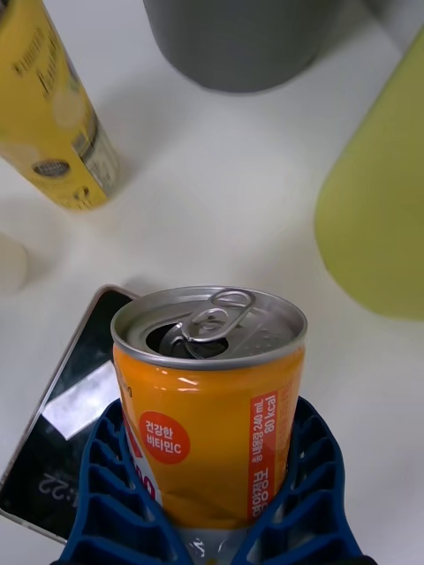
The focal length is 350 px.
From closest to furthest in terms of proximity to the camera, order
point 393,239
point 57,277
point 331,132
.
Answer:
point 393,239
point 57,277
point 331,132

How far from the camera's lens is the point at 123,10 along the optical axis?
0.290 metres

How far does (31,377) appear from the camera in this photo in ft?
0.855

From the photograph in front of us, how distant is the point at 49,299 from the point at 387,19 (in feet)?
1.209

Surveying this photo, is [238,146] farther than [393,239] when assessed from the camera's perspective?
Yes

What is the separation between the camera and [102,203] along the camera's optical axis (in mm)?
274

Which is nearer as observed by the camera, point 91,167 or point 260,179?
point 91,167

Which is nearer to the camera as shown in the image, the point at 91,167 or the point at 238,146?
the point at 91,167

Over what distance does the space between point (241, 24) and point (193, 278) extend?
0.576 ft

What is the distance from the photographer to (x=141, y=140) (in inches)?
11.07

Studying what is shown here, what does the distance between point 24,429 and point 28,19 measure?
10.04 inches

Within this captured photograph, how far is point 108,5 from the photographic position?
0.290 meters

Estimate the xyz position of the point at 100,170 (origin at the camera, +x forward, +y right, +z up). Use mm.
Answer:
(244, -78, 80)

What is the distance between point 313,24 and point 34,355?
31.9cm

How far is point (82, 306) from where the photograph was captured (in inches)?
10.52

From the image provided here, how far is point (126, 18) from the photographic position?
290mm

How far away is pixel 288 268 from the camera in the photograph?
277mm

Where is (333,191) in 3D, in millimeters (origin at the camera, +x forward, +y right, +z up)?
(235, 84, 63)

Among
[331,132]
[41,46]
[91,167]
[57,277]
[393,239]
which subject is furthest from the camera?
[331,132]

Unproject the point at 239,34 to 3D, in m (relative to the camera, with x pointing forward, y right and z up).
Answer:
(0.232, 0.020, 0.168)

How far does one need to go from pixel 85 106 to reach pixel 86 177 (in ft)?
0.161

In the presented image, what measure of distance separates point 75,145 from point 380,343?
261 mm

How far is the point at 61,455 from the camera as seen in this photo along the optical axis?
0.728ft
